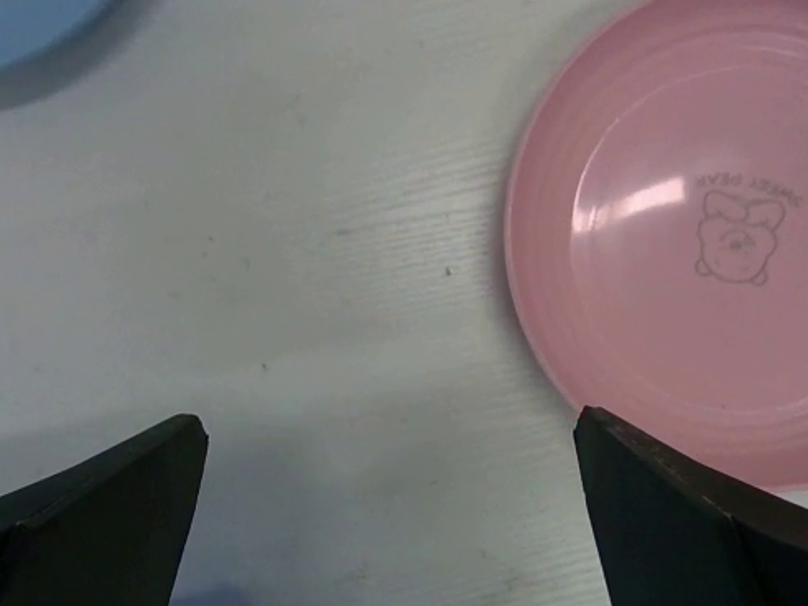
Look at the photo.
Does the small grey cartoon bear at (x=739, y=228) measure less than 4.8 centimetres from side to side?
yes
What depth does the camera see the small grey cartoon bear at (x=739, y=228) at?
About 26.5 centimetres from the camera.
